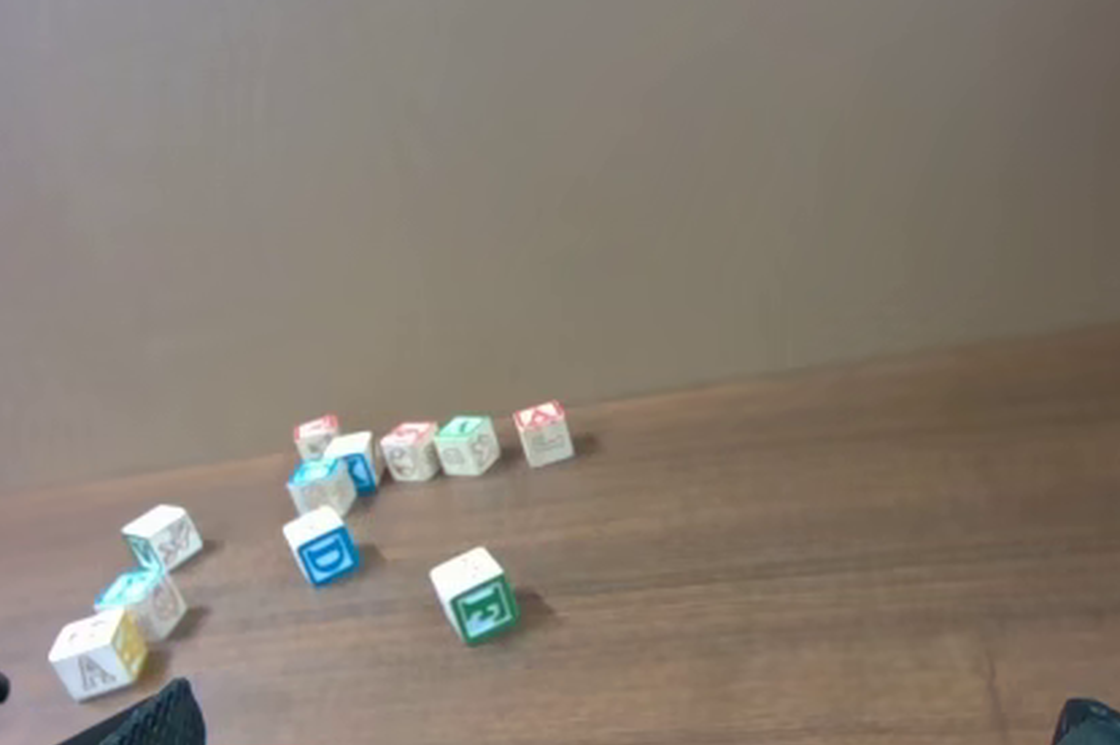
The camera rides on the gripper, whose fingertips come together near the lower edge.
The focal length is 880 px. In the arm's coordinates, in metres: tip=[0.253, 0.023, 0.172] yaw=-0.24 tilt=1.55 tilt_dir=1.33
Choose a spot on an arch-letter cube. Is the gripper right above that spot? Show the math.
Arch-letter cube: at (98, 654)
Going straight down, the gripper lands: below the image
Offset right in the image ≈ -0.306 m
Offset up in the image ≈ 0.271 m
Image right, in the arm's axes = (cos(yaw), sin(yaw)) = (cos(-0.24), sin(-0.24)) = (0.971, -0.238)
Image up, in the arm's axes = (-sin(yaw), cos(yaw)) = (0.238, 0.971)
Move = offset right · image right + offset up · image up = -0.306 · (0.971, -0.238) + 0.271 · (0.238, 0.971) = (-0.233, 0.336) m
Goal = tip + move = (0.253, 0.023) + (-0.233, 0.336) = (0.020, 0.359) m
Distance to move = √((-0.233)² + 0.336²) = 0.409 m
Lined up (within 0.02 m)? 0.409 ≥ 0.02, so no
